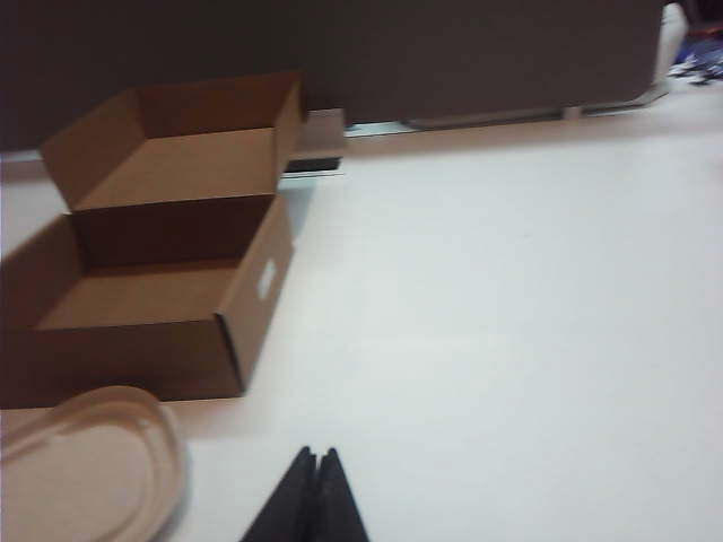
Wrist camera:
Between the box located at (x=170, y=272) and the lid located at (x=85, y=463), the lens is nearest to the lid.
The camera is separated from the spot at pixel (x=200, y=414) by 12.5 inches.
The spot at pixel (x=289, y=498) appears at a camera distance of 3.2 inches.
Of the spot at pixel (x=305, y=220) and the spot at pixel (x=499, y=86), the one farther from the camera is the spot at pixel (x=499, y=86).
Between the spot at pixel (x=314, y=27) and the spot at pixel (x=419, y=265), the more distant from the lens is the spot at pixel (x=314, y=27).
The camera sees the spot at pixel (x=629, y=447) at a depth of 10.3 inches.
